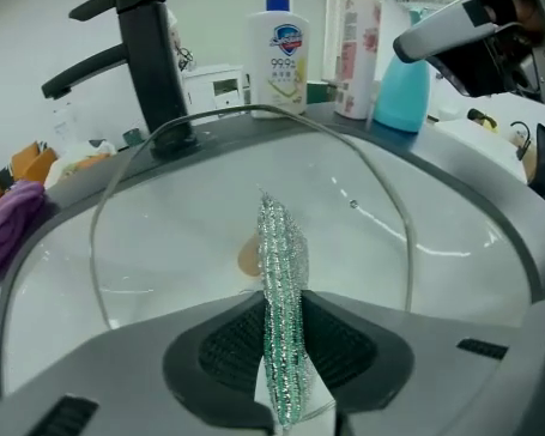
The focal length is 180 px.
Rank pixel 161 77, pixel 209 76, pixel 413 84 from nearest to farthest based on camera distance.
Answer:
pixel 161 77 < pixel 413 84 < pixel 209 76

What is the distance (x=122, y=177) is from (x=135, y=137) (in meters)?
2.49

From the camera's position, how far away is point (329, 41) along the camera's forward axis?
6.879ft

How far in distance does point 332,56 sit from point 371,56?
345.1cm

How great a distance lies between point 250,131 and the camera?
213mm

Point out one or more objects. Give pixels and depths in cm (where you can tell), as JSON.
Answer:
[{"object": "black faucet", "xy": [151, 49]}, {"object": "scrubber", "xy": [283, 289], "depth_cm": 10.0}]

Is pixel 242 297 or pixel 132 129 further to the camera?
pixel 132 129

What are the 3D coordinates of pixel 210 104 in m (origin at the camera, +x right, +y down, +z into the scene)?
(-0.740, -1.300, 1.804)

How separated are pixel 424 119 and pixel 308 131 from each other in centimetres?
19.3

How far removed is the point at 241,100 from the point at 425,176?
233.9cm

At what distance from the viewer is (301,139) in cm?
22.5

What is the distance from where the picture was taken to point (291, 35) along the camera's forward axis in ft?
0.53

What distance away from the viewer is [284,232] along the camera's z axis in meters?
0.11

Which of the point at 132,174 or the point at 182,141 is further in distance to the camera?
the point at 182,141

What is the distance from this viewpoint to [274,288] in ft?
0.33

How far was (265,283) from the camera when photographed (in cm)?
10.3

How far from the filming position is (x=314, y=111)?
26.7 cm

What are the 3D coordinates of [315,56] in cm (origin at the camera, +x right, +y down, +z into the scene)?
(69.1, -266.7, 226.6)
